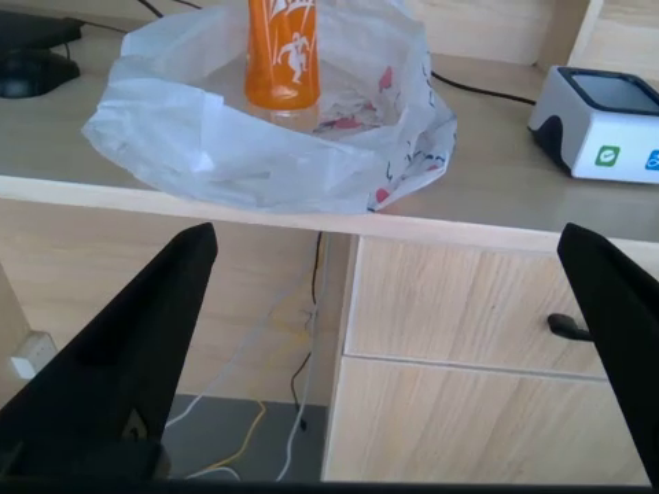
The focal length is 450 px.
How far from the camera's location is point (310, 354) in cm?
103.9

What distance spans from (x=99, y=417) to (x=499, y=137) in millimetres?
411

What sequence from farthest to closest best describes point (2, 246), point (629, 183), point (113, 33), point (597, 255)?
point (2, 246) > point (113, 33) > point (629, 183) > point (597, 255)

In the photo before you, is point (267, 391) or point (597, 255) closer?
point (597, 255)

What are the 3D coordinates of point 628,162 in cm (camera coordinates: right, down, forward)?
(23.8, -6.7, 34.2)

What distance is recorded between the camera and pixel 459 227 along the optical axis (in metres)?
0.29

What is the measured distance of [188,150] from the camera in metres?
0.20

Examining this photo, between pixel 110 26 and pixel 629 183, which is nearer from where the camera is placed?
pixel 629 183

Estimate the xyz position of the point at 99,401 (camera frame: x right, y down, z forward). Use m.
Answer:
(-0.037, 0.025, 0.074)

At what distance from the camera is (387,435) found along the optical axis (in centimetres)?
44.9

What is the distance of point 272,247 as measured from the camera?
0.88 m

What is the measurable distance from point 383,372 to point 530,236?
0.18m

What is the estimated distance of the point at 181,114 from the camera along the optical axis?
0.592 ft

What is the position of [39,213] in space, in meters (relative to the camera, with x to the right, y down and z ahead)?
(-0.567, -0.065, 0.904)

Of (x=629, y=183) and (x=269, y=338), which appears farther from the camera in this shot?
(x=269, y=338)

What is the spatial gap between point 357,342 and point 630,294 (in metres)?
0.29

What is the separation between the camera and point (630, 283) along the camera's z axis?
0.10 meters

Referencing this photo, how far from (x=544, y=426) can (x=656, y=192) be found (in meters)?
0.25

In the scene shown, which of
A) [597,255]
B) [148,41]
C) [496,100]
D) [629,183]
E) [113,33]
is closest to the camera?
[597,255]

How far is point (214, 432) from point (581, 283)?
1.13m

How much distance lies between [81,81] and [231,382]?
84.4 centimetres

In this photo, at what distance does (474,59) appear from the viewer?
648 millimetres

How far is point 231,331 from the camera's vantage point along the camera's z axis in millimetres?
1032
